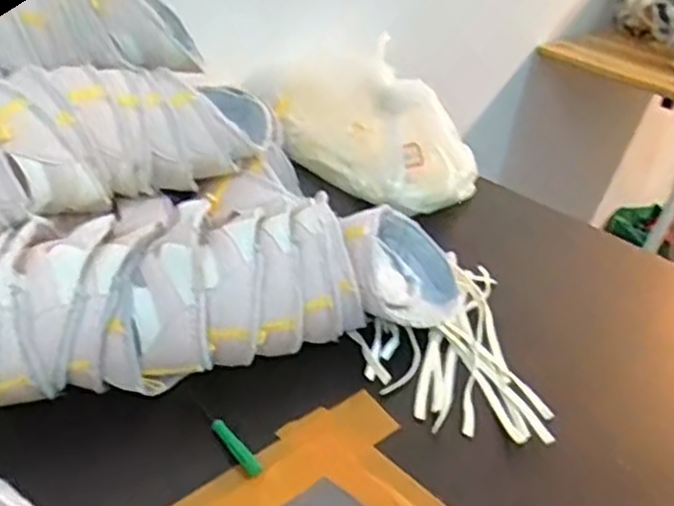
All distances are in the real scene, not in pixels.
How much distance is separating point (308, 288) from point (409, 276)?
0.134 m

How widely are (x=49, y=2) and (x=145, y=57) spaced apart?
0.270 ft

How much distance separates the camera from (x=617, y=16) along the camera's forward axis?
1.436 meters

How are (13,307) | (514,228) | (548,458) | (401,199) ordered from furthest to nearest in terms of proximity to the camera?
(514,228), (401,199), (548,458), (13,307)

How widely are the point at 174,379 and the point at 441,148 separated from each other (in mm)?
405

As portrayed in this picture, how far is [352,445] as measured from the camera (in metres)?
0.481

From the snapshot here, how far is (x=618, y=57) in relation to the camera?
136.6 cm

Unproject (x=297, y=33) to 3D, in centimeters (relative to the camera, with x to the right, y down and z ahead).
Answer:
(-8.2, -45.6, 149.3)

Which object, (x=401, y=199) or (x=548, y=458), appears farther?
(x=401, y=199)

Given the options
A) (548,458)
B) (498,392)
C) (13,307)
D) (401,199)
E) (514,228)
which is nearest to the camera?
(13,307)

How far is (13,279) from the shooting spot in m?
0.431

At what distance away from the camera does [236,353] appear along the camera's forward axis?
502 mm

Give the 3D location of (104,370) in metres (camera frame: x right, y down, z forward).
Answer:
(-0.149, 0.075, 0.463)

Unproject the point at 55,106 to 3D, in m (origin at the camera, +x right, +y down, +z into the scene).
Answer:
(-0.193, -0.100, 0.493)

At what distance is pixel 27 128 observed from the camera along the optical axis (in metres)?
0.470

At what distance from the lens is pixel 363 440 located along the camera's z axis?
0.487 m

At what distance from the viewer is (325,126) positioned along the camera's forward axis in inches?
34.94

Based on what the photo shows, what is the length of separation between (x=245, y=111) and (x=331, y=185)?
18.6 centimetres

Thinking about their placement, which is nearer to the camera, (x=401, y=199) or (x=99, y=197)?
(x=99, y=197)

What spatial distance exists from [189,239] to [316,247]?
0.096 meters

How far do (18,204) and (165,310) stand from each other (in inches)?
4.67

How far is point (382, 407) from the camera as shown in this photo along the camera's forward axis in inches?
20.29
